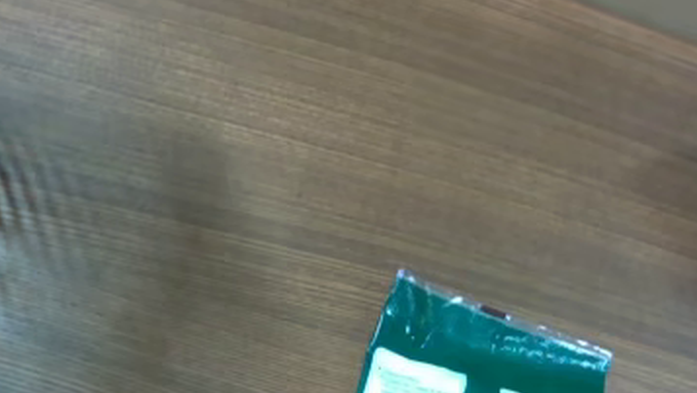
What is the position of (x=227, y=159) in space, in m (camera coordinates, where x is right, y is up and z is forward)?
(-0.072, 0.022, 0.373)

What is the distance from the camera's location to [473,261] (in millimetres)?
386

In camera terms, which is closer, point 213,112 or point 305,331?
point 305,331

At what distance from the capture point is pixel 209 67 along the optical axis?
1.290ft

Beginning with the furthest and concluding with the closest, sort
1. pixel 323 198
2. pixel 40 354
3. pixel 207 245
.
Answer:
pixel 323 198
pixel 207 245
pixel 40 354

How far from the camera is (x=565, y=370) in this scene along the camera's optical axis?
364mm

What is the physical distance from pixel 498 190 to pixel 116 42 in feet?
0.832

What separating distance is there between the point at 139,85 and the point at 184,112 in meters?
0.032

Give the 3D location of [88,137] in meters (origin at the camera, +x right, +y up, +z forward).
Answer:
(-0.151, 0.034, 0.358)

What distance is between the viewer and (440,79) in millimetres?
429

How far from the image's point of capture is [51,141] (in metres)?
0.352

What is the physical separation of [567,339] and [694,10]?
0.253 m

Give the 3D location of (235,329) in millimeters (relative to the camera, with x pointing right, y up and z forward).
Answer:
(-62, -72, 337)

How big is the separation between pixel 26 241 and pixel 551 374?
0.982 feet

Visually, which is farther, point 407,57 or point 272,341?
point 407,57

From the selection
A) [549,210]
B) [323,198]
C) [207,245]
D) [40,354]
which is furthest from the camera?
[549,210]

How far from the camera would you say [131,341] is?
322 millimetres

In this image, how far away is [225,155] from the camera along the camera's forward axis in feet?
1.226

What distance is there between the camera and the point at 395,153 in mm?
401

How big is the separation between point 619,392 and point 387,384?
0.475 feet

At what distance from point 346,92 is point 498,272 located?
0.145 metres

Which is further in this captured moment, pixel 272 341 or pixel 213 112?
pixel 213 112

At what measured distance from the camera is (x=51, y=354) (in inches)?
12.19
